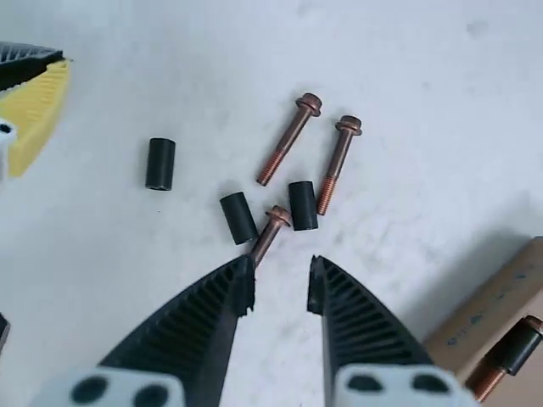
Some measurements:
Checking: how far is the bolt at (265,238) from my camera right now, in inches? Just the number.
10.3
Between the surface at (41,225) and the surface at (46,114), which is further from where the shot was taken?
surface at (41,225)
What's the z-distance of the surface at (12,46) from the camera, in inches? Just the number.
7.9
Let me know the depth of the surface at (397,147). [inches] Just the number.
11.3
How far off is the surface at (159,292) from whoever took this picture, in inches? Just the number.
10.3
How far away from the viewer does the surface at (78,107) sit, in inches? Just the number.
10.3
Estimate, in the real 3D scene, the distance from the surface at (46,114) to the bolt at (265,238). [inches] Just the number.
5.7
